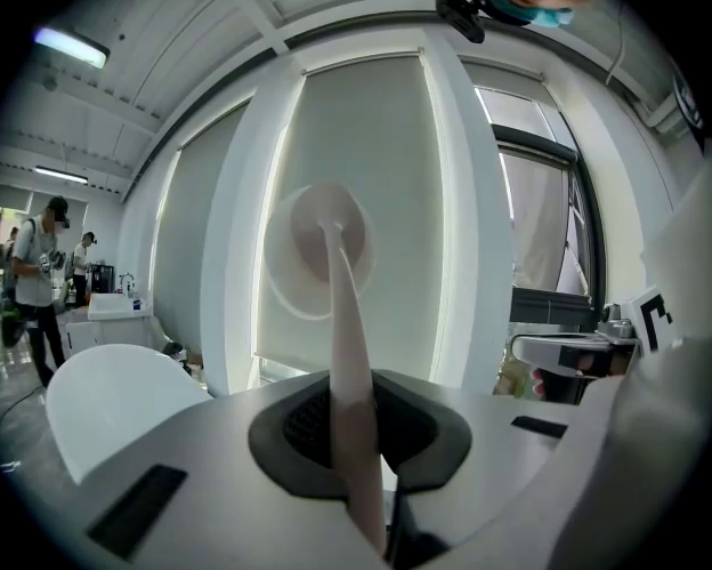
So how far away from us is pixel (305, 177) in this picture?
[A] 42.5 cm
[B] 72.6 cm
B
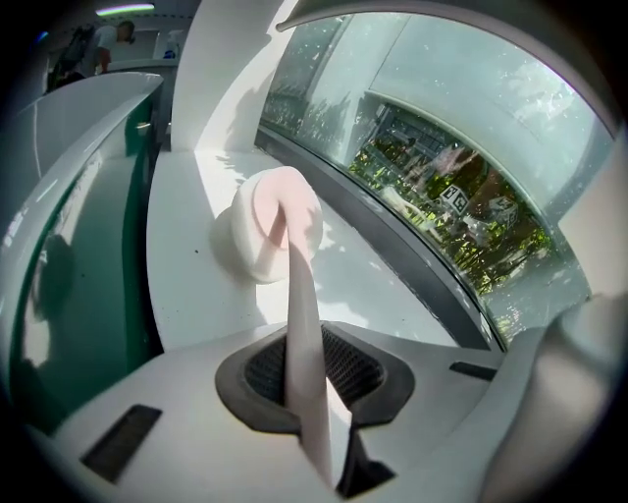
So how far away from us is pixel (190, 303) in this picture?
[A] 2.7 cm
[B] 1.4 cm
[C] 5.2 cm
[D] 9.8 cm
D
